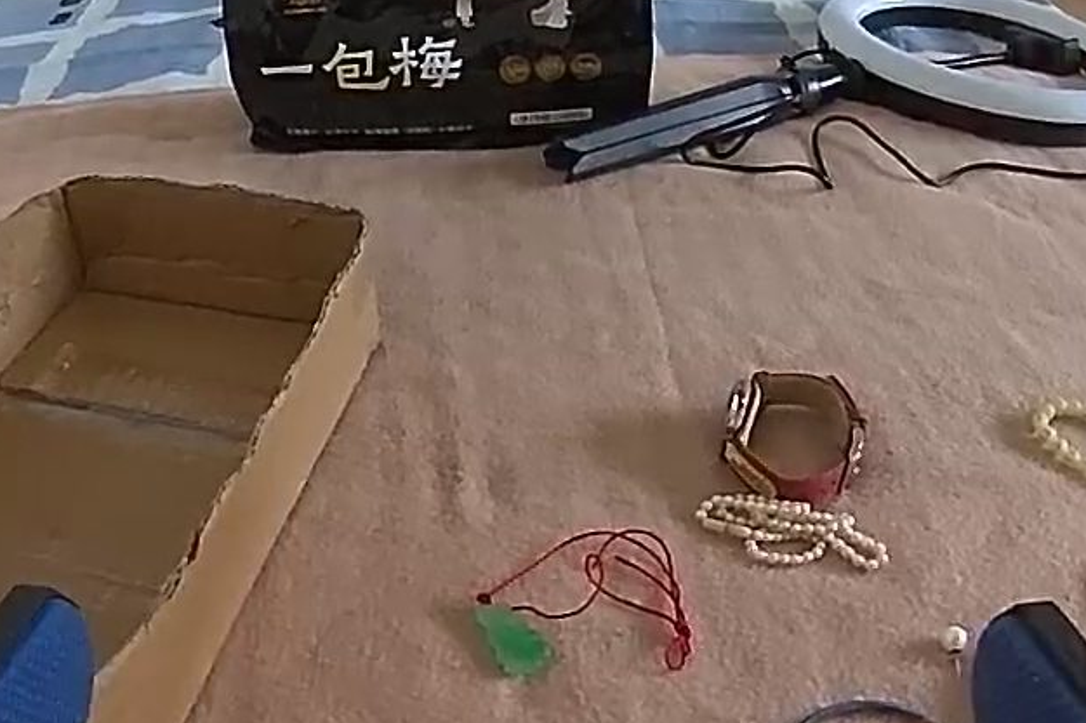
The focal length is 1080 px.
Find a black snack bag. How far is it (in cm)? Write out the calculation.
Location: (377, 14)
Endpoints: (222, 20), (651, 8)
Apparent span = √((651 - 222)² + (20 - 8)²) = 429 px
True span ≈ 23.6 cm
Distance = focal length × true span / apparent span = 1080 × 23.6 / 429 = 59.4 cm
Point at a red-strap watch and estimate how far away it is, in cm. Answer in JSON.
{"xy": [793, 437], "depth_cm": 41.8}
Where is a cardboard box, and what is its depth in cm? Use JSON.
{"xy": [106, 405], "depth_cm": 42.6}
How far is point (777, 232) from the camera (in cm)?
54.1
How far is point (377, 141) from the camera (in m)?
0.611
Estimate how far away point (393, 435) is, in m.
0.422
